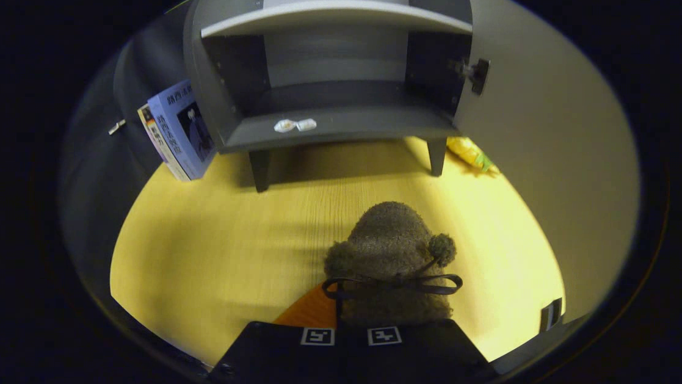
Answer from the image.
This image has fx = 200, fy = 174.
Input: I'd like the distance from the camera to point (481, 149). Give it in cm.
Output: ~20.6 centimetres
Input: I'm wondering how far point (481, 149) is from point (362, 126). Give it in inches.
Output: ~6.3 inches
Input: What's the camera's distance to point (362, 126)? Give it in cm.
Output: ~24.6 centimetres
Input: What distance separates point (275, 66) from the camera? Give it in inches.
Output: ~15.5 inches
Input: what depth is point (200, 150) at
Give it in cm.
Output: ~37.4 centimetres
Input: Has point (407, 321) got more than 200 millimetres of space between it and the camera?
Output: no
